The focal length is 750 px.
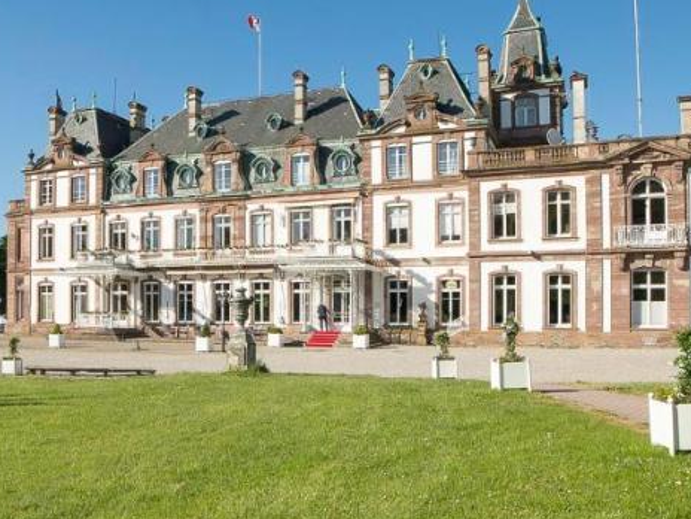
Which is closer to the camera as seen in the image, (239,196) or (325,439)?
(325,439)

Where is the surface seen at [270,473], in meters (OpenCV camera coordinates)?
(-0.94, 2.36, 8.42)

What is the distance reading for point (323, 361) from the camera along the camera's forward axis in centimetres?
2621

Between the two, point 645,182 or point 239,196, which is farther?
point 239,196

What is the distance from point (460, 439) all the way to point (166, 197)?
33.8 m

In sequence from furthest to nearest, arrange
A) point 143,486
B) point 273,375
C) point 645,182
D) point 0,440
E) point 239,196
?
point 239,196
point 645,182
point 273,375
point 0,440
point 143,486

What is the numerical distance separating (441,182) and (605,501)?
2981 cm

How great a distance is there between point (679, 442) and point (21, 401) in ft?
36.2

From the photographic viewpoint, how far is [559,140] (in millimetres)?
37412

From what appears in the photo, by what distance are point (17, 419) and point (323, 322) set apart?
26140mm

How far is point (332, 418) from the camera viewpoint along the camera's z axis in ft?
39.5

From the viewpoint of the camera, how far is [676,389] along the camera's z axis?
10239 mm

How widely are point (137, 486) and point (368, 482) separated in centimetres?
238

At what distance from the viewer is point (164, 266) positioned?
40.5 m

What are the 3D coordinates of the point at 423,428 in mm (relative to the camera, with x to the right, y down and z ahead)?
(914, 2359, 11165)

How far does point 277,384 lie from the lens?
16985mm

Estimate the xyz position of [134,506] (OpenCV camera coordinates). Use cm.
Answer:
(-204, 232, 687)

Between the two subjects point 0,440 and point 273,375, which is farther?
point 273,375

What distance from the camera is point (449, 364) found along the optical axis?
2002 cm

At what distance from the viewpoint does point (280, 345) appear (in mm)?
34587

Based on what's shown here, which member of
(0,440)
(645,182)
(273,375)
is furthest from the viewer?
(645,182)

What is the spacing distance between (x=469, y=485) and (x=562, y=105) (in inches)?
1301

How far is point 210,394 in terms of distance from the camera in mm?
15173
